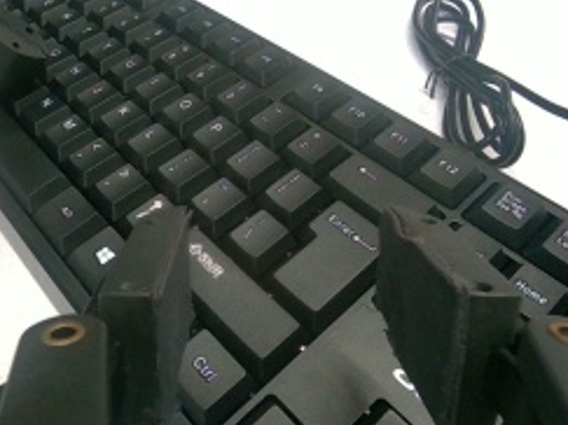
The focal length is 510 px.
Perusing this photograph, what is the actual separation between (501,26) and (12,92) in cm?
22.8

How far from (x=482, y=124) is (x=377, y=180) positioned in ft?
0.210

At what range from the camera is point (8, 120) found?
189 millimetres

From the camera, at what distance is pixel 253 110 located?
0.188m

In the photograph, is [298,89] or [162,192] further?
[298,89]

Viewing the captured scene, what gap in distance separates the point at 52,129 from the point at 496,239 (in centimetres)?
15.6

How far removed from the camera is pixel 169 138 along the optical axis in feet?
0.580

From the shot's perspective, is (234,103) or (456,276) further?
(234,103)

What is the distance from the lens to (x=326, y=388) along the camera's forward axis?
127mm

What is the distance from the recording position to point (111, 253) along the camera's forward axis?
0.149 metres

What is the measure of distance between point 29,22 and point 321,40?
0.460 ft

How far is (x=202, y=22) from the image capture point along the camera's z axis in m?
0.222

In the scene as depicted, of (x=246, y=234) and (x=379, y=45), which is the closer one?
(x=246, y=234)

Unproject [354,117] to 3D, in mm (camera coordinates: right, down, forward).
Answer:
(24, -33, 181)

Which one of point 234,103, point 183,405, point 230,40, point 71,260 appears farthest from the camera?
point 230,40

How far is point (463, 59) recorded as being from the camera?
8.59 inches

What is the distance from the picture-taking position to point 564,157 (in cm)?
20.1

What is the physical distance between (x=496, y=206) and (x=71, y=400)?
135mm

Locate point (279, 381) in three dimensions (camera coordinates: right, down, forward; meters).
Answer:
(-0.001, 0.043, 0.127)

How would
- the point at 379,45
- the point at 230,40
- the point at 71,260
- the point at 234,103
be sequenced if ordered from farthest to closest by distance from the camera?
the point at 379,45 → the point at 230,40 → the point at 234,103 → the point at 71,260

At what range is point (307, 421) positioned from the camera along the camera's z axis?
0.399ft

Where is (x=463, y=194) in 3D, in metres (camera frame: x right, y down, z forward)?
(0.055, -0.005, 0.162)

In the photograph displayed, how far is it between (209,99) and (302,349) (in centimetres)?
10.5
